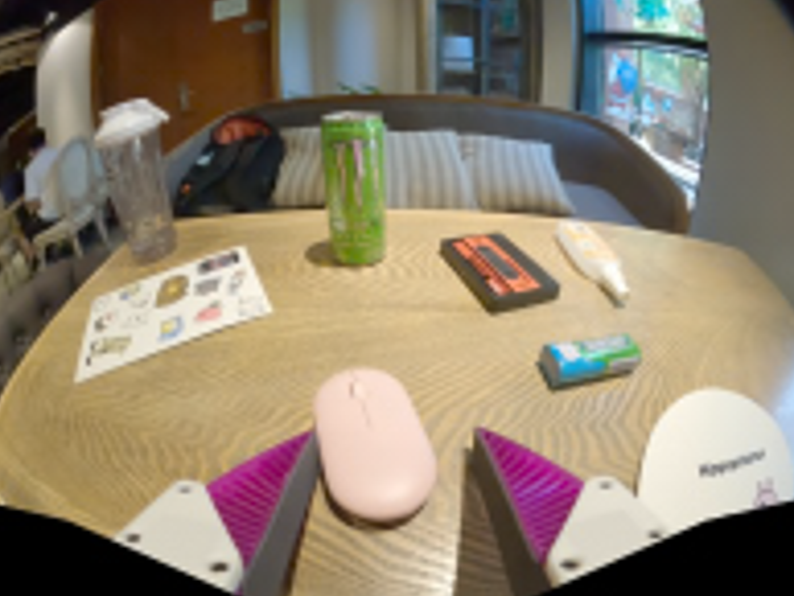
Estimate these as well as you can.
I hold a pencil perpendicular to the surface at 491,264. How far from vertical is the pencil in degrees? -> 1°
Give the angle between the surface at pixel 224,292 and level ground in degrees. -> 0°
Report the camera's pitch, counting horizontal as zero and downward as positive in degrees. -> 36°
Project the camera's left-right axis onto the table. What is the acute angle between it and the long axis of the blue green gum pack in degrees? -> 5°
